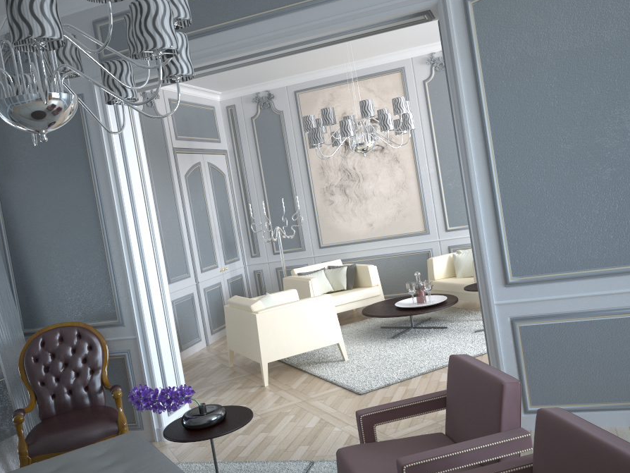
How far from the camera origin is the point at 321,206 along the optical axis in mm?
7225

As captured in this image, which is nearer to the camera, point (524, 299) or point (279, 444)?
point (524, 299)

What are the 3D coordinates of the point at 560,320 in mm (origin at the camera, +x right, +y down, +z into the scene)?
(1207, 412, 3070)

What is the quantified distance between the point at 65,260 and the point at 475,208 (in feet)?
8.35

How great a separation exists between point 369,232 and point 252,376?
2616mm

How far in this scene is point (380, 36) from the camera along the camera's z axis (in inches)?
232

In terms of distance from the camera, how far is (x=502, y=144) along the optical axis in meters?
3.06

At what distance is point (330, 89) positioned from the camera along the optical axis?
23.1 ft

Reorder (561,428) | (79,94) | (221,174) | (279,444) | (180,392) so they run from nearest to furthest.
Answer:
(561,428) → (180,392) → (279,444) → (79,94) → (221,174)

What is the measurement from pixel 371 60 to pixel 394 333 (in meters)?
3.04

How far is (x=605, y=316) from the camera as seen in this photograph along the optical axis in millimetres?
3004

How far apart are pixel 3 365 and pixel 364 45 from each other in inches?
169

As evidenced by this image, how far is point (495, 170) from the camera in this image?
3.08 m

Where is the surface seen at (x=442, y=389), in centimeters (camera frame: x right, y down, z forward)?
(81, 97, 399)

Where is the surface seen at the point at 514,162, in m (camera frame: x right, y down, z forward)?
(0.98, -0.36, 3.05)

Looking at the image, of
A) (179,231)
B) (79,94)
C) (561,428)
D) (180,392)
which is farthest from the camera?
(179,231)

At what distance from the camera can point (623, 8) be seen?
2831mm

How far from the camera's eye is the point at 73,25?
148 inches

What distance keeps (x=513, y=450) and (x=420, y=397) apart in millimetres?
551

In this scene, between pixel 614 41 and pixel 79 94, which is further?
pixel 79 94

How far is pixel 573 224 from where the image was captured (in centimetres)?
300

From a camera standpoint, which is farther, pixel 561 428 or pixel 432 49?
pixel 432 49

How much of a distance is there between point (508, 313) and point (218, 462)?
172 centimetres
